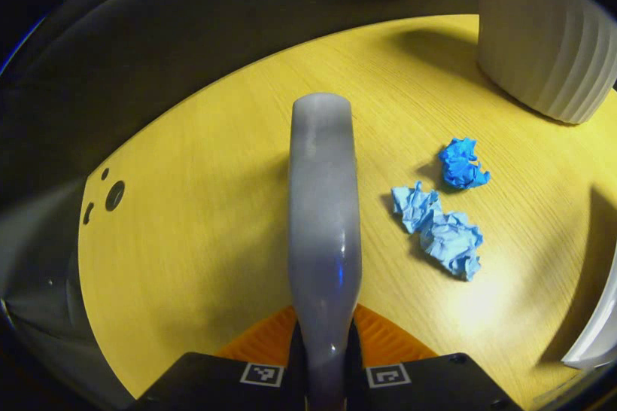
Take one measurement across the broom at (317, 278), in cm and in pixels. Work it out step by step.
Actual size ≈ 3.3 cm
Edges: (288, 278), (361, 278)
Size in pixels = 361 - 288 = 73 px
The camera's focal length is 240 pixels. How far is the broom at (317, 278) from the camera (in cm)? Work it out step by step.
Distance from the camera = focal length · actual size / size in pixels = 240 · 3.3 / 73 = 10.8 cm
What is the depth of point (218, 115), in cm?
24.3
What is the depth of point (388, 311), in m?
0.14
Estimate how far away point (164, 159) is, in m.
0.23
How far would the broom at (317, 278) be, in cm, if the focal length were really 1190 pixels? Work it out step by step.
Distance from the camera = focal length · actual size / size in pixels = 1190 · 3.3 / 73 = 53.8 cm
